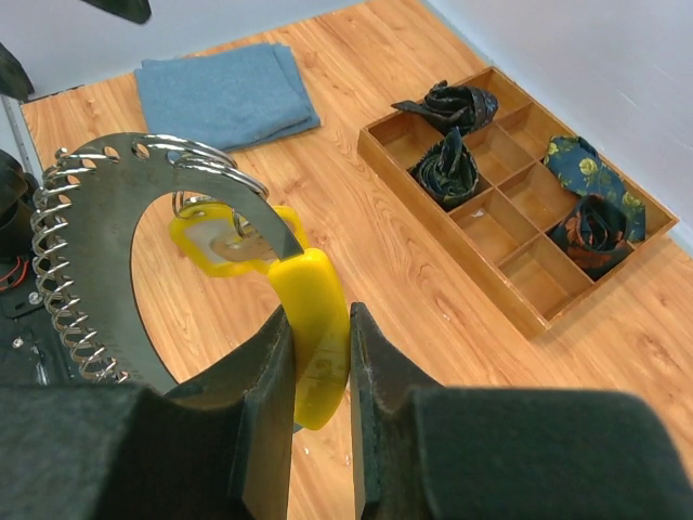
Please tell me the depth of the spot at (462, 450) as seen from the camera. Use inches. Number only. 1.2
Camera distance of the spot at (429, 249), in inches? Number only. 21.5
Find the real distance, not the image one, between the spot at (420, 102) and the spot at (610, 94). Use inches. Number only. 10.7
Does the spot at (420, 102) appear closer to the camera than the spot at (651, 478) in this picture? no
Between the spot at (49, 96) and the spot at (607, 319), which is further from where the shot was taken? spot at (49, 96)
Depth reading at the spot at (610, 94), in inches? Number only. 23.6
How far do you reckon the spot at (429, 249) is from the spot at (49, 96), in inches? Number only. 24.0
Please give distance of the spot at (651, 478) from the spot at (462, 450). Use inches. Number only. 0.5
